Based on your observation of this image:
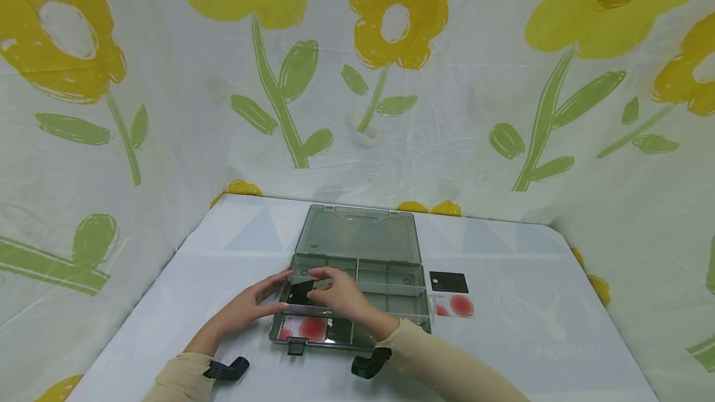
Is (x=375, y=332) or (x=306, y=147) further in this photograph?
(x=306, y=147)

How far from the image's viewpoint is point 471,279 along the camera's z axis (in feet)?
2.044

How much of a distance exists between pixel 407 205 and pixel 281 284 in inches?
16.35

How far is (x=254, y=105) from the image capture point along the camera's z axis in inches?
23.96

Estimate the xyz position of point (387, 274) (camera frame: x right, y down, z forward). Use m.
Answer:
(0.067, 0.194, 0.618)

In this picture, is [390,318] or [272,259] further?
[272,259]

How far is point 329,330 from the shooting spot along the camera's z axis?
51.6 cm

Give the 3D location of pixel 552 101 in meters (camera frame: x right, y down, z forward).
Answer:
(0.404, -0.230, 0.548)

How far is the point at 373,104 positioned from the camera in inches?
22.98

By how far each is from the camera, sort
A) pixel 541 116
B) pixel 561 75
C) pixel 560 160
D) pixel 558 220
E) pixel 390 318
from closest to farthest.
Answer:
pixel 390 318 < pixel 561 75 < pixel 541 116 < pixel 560 160 < pixel 558 220

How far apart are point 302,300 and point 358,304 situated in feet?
0.550

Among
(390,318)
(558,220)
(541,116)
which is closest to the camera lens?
(390,318)

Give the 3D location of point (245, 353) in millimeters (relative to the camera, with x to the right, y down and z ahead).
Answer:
(-207, 309, 476)

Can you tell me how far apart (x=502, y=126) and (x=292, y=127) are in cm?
48.7

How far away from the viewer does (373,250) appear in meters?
0.645

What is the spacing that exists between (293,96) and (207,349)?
0.558m

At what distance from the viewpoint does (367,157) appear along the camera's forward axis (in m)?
0.682

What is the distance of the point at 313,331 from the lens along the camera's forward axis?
1.666 ft

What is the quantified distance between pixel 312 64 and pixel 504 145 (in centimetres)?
47.9

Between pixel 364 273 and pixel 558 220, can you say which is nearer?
pixel 364 273

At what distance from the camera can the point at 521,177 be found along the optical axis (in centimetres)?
68.0

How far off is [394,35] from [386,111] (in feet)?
0.516

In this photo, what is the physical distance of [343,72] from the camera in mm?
547
